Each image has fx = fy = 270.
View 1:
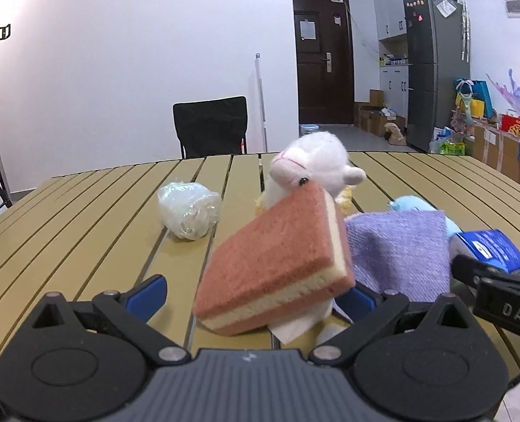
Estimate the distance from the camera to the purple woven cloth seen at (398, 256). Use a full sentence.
The purple woven cloth seen at (398, 256) is at a depth of 6.1 in.
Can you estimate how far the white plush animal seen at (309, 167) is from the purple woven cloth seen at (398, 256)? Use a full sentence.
The actual distance between the purple woven cloth seen at (398, 256) and the white plush animal seen at (309, 167) is close to 3.3 in.
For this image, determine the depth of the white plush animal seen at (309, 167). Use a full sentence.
From the lens, the white plush animal seen at (309, 167) is about 6.6 in away.
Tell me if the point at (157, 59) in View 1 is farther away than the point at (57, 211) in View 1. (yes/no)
yes
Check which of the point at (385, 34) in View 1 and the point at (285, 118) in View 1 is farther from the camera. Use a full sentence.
Of the point at (385, 34) in View 1 and the point at (285, 118) in View 1, the one sitting further away is the point at (385, 34) in View 1.
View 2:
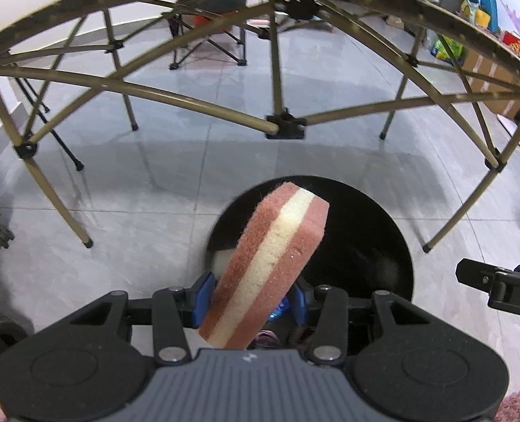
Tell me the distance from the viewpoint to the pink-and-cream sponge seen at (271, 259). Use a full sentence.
The pink-and-cream sponge seen at (271, 259) is at a depth of 4.4 in.
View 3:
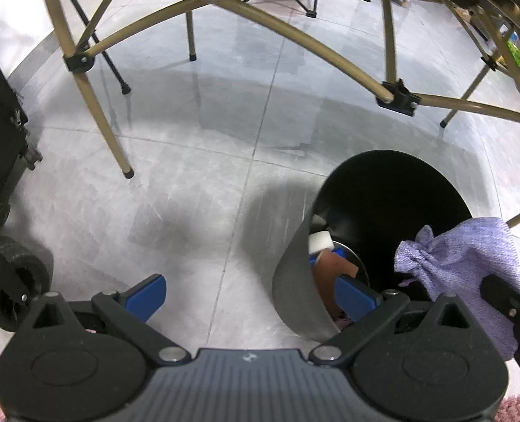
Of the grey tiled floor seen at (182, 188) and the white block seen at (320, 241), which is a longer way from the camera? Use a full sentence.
Measured from the camera, the farther of the grey tiled floor seen at (182, 188) and the white block seen at (320, 241) is the grey tiled floor.
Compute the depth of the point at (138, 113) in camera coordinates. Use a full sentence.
The camera is separated from the point at (138, 113) by 23.1 in.
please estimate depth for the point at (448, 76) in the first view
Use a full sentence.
The distance between the lens and the point at (448, 76) in the first view is 73.1 in.
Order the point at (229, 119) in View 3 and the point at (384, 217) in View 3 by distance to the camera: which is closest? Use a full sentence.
From the camera's viewpoint, the closer of the point at (229, 119) in View 3 and the point at (384, 217) in View 3 is the point at (384, 217) in View 3.
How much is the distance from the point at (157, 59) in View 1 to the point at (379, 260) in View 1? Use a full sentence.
A straight line from the point at (157, 59) in View 1 to the point at (379, 260) in View 1 would be 71.2 in long.
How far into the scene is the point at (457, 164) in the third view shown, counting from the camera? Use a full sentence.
The distance from the camera to the point at (457, 164) in the third view shown is 24.8 in.
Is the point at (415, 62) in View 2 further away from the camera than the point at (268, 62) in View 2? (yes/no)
no
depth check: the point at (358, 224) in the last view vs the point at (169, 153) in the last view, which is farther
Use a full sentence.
Of the point at (358, 224) in the last view and the point at (169, 153) in the last view, the one sitting further away is the point at (169, 153) in the last view.
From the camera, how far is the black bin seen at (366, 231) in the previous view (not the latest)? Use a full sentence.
The camera sees the black bin seen at (366, 231) in the previous view (not the latest) at a depth of 12.3 in.
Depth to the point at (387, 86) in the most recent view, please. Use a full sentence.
The photo places the point at (387, 86) in the most recent view at a depth of 9.3 in.
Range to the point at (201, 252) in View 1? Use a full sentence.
The distance between the lens and the point at (201, 252) in View 1 is 10.1 in.
